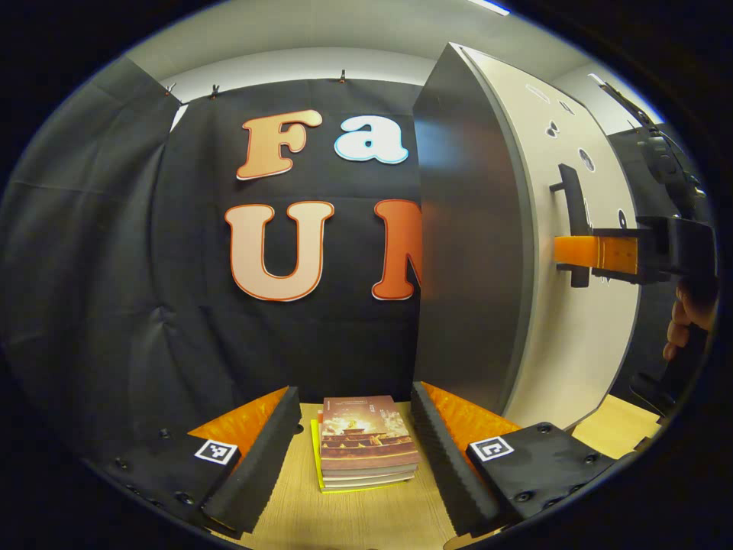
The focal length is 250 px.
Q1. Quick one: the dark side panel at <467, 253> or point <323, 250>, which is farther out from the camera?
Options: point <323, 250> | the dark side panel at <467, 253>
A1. point <323, 250>

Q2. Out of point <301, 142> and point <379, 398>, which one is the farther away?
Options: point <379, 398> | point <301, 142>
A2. point <301, 142>

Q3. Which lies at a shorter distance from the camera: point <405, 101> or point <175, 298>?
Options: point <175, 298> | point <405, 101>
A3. point <175, 298>

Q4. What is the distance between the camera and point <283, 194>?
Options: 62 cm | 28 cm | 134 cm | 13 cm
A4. 62 cm

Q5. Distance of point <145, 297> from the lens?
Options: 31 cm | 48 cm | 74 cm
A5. 48 cm

